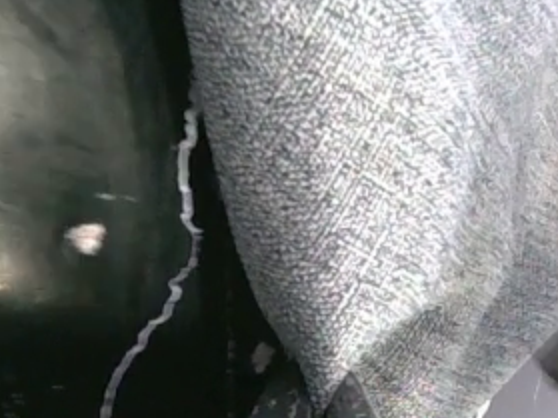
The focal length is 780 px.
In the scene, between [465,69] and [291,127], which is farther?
[465,69]

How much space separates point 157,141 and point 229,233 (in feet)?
0.075

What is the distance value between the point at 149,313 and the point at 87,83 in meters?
0.036

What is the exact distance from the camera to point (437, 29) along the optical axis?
6.03 inches

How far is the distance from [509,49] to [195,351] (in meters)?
0.116

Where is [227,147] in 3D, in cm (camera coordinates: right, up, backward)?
(-0.8, 0.9, -12.0)

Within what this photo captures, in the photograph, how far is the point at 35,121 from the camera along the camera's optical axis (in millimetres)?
98

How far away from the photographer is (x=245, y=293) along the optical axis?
13.7cm

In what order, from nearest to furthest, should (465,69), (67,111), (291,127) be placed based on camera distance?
(67,111)
(291,127)
(465,69)

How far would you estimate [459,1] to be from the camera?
0.164 metres

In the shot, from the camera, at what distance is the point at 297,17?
0.121 m

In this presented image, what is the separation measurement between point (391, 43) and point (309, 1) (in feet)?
0.081

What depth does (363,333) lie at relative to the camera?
14.4 cm

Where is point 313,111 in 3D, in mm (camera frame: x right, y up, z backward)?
(6, 15, -126)

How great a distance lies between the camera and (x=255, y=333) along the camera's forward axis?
14.1 centimetres

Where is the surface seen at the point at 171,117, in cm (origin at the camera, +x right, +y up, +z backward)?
(-1.5, 1.3, -11.5)

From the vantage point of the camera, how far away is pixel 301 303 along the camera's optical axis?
0.436ft

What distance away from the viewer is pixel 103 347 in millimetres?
113

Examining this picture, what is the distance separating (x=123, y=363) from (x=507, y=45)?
0.128m

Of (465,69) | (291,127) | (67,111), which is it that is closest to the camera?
(67,111)

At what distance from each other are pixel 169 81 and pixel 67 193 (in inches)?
0.88
